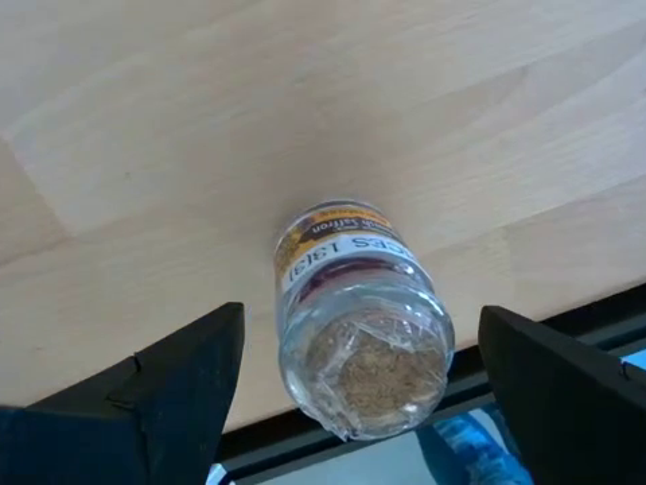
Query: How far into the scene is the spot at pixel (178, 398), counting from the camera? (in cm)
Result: approx. 7.0 centimetres
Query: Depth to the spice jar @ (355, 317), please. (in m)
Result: approx. 0.086 metres
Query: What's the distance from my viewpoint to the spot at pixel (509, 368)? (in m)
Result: approx. 0.091 metres
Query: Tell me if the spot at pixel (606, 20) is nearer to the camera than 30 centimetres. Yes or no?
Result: yes
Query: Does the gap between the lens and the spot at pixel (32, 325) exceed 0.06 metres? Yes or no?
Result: yes
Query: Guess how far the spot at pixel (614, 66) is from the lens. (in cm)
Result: approx. 12.6 centimetres
